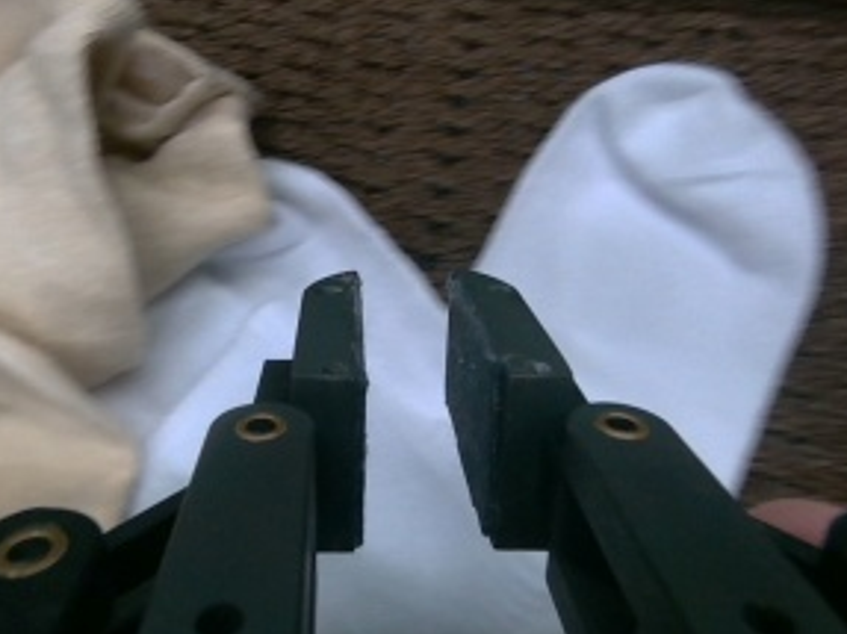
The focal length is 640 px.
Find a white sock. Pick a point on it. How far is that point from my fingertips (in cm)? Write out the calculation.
Where the fingertips would meet: pixel (402, 340), depth ~ 11.2 cm
White sock: pixel (656, 243), depth ~ 18.4 cm
Ahead = object depth - fingertip depth = 18.4 - 11.2 = 7.2 cm
Right of the fingertips ~ 7.9 cm
Down from the fingertips ~ -2.3 cm
Total distance = sqrt(ahead**2 + right**2 + down**2) = sqrt(7.2**2 + 7.9**2 + (-2.3)**2) = 10.9 cm
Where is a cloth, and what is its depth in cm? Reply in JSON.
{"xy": [668, 190], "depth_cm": 18.8}
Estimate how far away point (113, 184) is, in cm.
16.2
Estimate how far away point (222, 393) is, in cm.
18.0
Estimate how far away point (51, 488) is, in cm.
17.1
